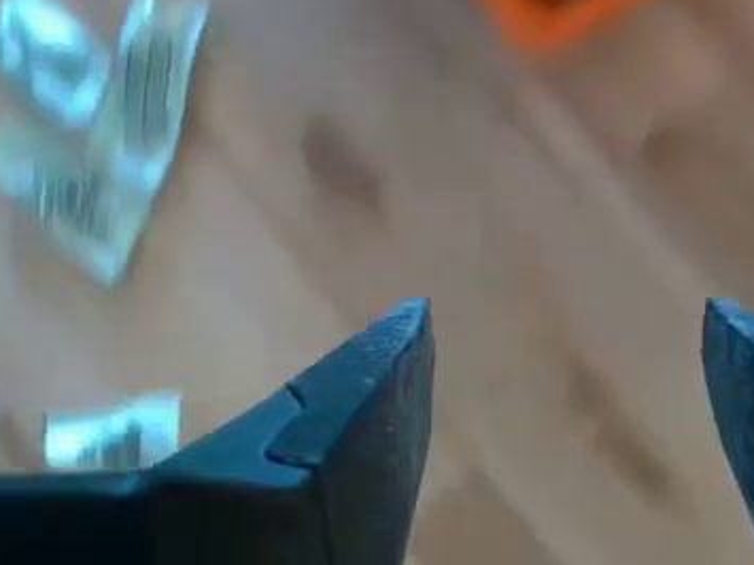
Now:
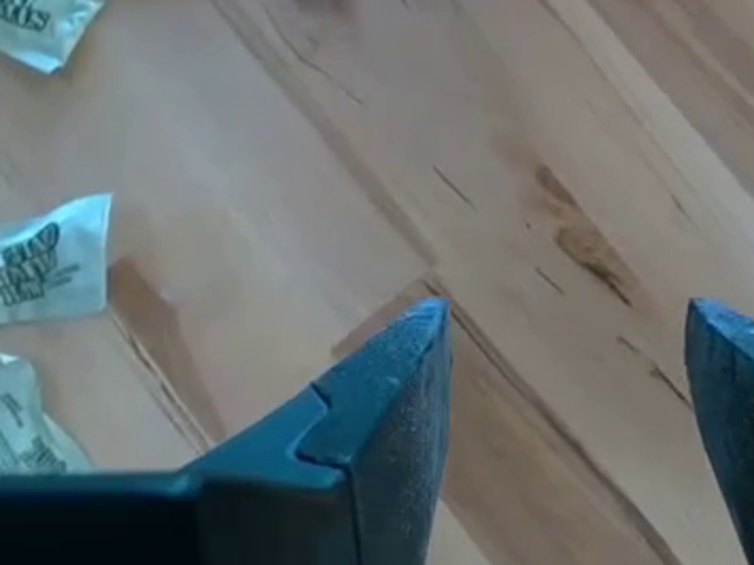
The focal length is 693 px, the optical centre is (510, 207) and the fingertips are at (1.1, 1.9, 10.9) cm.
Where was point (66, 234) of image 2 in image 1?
[147, 439]
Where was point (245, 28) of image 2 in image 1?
[278, 222]
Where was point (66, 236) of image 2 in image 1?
[147, 441]
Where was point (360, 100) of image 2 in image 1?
[393, 293]
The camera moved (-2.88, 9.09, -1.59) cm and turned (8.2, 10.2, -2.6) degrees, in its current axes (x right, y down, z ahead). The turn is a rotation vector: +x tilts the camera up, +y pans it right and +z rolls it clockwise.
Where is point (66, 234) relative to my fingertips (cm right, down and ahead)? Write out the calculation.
In image 1: (147, 439)
Lens distortion: small
With the camera's turn undone = (147, 439) rotated by (-8.2, -10.2, 2.6) degrees = (-76, 571)
Disparity in y = 571 − 234 = 337 px
Pixels from centre = 571 − 207 = 364 px
Depth = (focal length × move down − pixels from centre × move ahead) / disparity = (693 × 9.09 − 364 × (-1.59)) / 337 = (6299.37 − (-578.76)) / 337 = 6878.13 / 337 = 20.4 cm
Right of the camera = (x − centre x) × depth / focal length = (66 − 510) × 20.4 / 693 = -13.1 cm
Down from the camera = (y − centre y) × depth / focal length = (234 − 207) × 20.4 / 693 = 0.8 cm
Offset = (right, down, depth) − fingertips = (-13.1, 0.8, 20.4) − (1.1, 1.9, 10.9) = (-14.2, -1.1, 9.5) cm
Would closing now pinch that exact spot? no
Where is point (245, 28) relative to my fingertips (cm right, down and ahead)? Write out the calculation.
In image 1: (278, 222)
Lens distortion: small
With the camera's turn undone = (278, 222) rotated by (-8.2, -10.2, 2.6) degrees = (123, 313)
Disparity in y = 313 − 28 = 285 px
Pixels from centre = 313 − 207 = 106 px
Depth = (focal length × move down − pixels from centre × move ahead) / disparity = (693 × 9.09 − 106 × (-1.59)) / 285 = (6299.37 − (-168.54)) / 285 = 6467.91 / 285 = 22.7 cm
Right of the camera = (x − centre x) × depth / focal length = (245 − 510) × 22.7 / 693 = -8.7 cm
Down from the camera = (y − centre y) × depth / focal length = (28 − 207) × 22.7 / 693 = -5.9 cm
Offset = (right, down, depth) − fingertips = (-8.7, -5.9, 22.7) − (1.1, 1.9, 10.9) = (-9.8, -7.8, 11.8) cm
Would closing now pinch that exact spot? no
